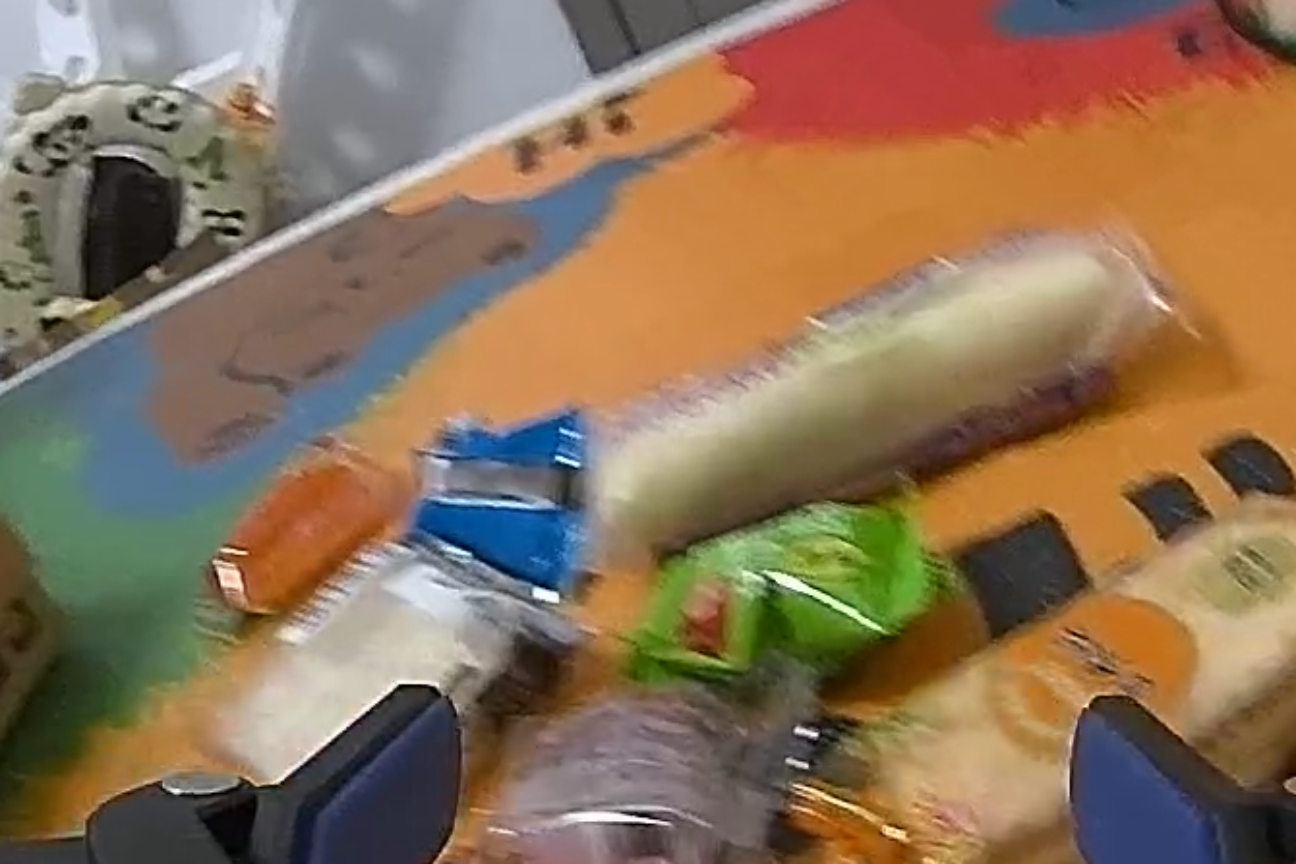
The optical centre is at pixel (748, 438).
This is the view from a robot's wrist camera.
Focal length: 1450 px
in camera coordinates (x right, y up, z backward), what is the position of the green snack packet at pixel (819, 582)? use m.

0.010, -0.037, -0.250

